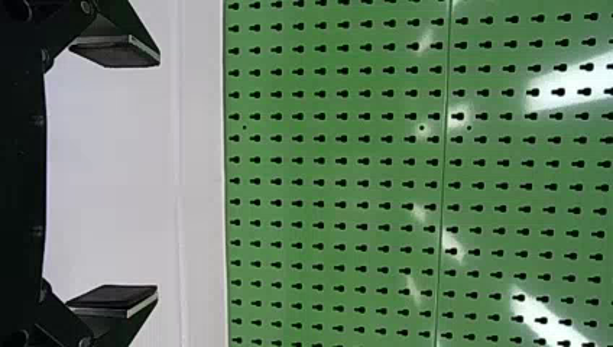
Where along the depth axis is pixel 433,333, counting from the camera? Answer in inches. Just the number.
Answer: 26.5
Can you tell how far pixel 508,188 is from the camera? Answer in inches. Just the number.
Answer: 23.9
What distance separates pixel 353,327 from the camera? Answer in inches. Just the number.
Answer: 27.5
